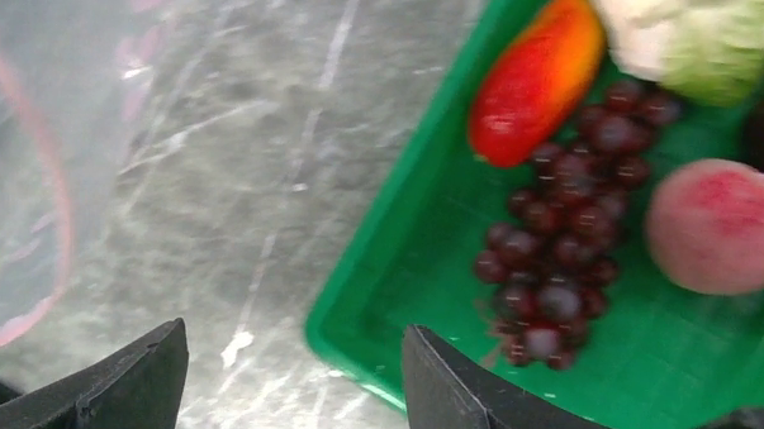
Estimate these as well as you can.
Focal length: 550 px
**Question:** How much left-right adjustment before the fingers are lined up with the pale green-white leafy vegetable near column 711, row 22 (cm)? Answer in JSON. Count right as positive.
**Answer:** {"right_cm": 20.9}

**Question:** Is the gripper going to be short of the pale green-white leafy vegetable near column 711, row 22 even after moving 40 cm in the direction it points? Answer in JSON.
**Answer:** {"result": false}

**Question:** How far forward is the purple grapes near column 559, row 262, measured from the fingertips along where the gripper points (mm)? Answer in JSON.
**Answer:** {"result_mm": 116}

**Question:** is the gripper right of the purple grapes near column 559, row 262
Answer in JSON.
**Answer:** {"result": false}

